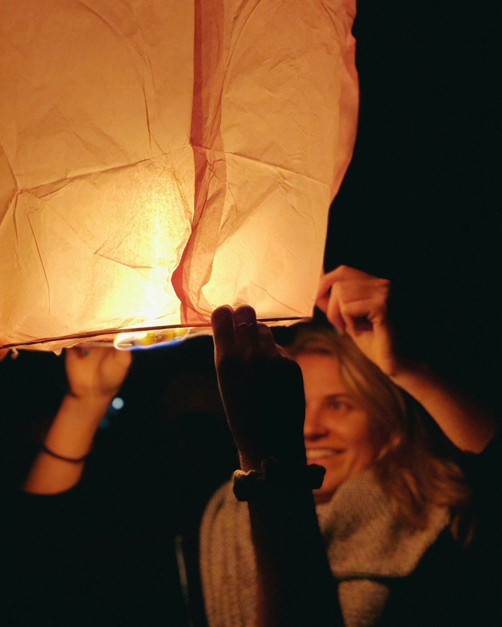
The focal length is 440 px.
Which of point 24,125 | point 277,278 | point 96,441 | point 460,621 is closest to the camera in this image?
point 24,125

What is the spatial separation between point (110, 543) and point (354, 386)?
850 mm

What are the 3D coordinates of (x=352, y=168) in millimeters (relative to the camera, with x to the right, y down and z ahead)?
(269, -385, 1171)

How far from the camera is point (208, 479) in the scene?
1.37m

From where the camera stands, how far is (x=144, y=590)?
130cm

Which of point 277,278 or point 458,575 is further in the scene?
point 458,575

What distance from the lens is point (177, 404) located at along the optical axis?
53.8 inches

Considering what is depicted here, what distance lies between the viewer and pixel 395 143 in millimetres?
1154

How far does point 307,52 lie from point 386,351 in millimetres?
682

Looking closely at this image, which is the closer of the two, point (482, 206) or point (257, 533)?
point (257, 533)

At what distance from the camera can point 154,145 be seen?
46 centimetres

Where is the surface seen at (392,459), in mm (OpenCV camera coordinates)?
(409, 422, 1269)

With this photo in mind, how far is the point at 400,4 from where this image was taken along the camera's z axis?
1083mm

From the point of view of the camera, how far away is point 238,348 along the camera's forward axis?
502mm

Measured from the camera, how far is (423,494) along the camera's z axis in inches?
48.4

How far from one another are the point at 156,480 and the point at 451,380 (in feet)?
2.94

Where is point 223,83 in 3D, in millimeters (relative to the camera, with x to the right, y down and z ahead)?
(-29, -247, 471)

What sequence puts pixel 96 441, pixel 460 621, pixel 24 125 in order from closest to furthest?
pixel 24 125
pixel 460 621
pixel 96 441

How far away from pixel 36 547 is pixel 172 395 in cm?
56

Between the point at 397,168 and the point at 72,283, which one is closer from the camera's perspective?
the point at 72,283

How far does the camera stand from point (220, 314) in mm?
504

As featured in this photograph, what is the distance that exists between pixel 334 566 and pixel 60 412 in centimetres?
84

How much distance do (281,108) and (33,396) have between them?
1105 mm
